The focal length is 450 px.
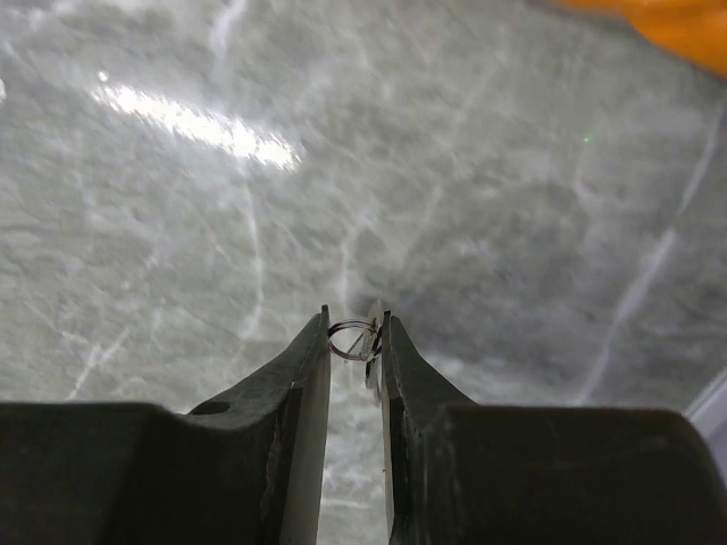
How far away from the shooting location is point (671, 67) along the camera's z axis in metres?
0.108

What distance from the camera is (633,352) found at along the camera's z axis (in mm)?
145

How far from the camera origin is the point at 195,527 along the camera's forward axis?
0.150 ft

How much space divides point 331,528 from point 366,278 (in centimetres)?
14.9

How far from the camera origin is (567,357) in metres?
0.151

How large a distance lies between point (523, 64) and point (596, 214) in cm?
4.7

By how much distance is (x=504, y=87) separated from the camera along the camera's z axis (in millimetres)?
118

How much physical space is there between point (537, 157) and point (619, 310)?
56 millimetres

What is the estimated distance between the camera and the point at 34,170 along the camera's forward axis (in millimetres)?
166

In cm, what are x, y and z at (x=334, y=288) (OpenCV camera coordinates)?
(-1.3, 0.7, 16.0)

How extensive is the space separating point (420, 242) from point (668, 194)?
7.0cm

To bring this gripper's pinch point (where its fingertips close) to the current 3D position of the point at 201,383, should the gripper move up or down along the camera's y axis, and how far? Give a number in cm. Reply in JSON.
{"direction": "down", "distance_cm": 3.2}

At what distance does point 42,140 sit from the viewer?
0.522 ft

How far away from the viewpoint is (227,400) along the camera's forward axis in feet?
0.255

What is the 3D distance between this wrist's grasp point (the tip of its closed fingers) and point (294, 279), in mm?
30

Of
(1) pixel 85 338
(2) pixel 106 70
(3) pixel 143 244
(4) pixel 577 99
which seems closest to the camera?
(4) pixel 577 99

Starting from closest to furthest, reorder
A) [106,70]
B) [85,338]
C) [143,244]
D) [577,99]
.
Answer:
[577,99]
[106,70]
[143,244]
[85,338]

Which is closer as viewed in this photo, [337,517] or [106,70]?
[106,70]

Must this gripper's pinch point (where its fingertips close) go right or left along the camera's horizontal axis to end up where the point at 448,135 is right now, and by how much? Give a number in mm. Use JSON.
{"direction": "right", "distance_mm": 27}

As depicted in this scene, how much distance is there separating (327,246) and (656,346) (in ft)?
0.366

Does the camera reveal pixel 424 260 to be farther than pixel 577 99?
Yes

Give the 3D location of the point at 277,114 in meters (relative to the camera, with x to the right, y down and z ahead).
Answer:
(-0.029, -0.047, 0.136)

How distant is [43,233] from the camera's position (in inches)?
7.06

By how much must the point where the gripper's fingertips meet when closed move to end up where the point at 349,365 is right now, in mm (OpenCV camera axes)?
(-3, 19, 25)

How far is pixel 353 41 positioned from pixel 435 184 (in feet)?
0.150

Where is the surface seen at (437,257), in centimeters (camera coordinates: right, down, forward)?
(2.1, -0.4, 14.5)

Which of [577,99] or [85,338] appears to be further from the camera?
[85,338]
